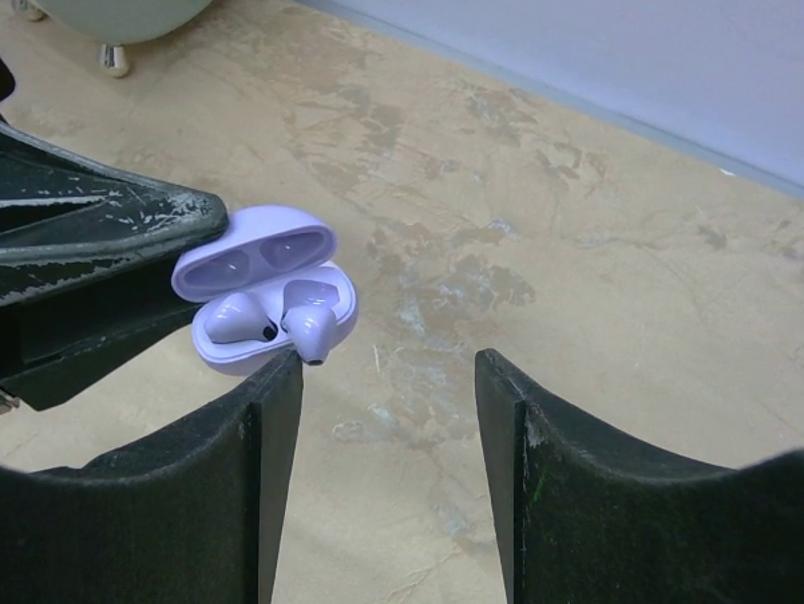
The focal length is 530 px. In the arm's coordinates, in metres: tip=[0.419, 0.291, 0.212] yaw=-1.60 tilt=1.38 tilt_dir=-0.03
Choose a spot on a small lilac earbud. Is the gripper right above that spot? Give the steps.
Small lilac earbud: pixel (240, 318)
Spot straight below the gripper: (394, 478)
Error right in the image ≈ -0.041 m
Error up in the image ≈ 0.009 m
Image right, in the arm's axes = (cos(yaw), sin(yaw)) = (cos(-1.60), sin(-1.60)) = (-0.029, -1.000)
Image up, in the arm's axes = (-sin(yaw), cos(yaw)) = (1.000, -0.029)
Move = error right · image right + error up · image up = -0.041 · (-0.029, -1.000) + 0.009 · (1.000, -0.029) = (0.010, 0.041) m
New position = tip + move = (0.419, 0.291) + (0.010, 0.041) = (0.429, 0.332) m
Length of the move = √(0.010² + 0.041²) = 0.042 m
Lined up (within 0.02 m)? 0.042 ≥ 0.02, so no
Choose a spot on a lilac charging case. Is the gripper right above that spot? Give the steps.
Lilac charging case: pixel (272, 247)
Spot straight below the gripper: (394, 478)
Error right in the image ≈ -0.033 m
Error up in the image ≈ 0.029 m
Image right, in the arm's axes = (cos(yaw), sin(yaw)) = (cos(-1.60), sin(-1.60)) = (-0.029, -1.000)
Image up, in the arm's axes = (-sin(yaw), cos(yaw)) = (1.000, -0.029)
Move = error right · image right + error up · image up = -0.033 · (-0.029, -1.000) + 0.029 · (1.000, -0.029) = (0.030, 0.032) m
New position = tip + move = (0.419, 0.291) + (0.030, 0.032) = (0.449, 0.323) m
Length of the move = √(0.030² + 0.032²) = 0.044 m
Lined up (within 0.02 m)? 0.044 ≥ 0.02, so no
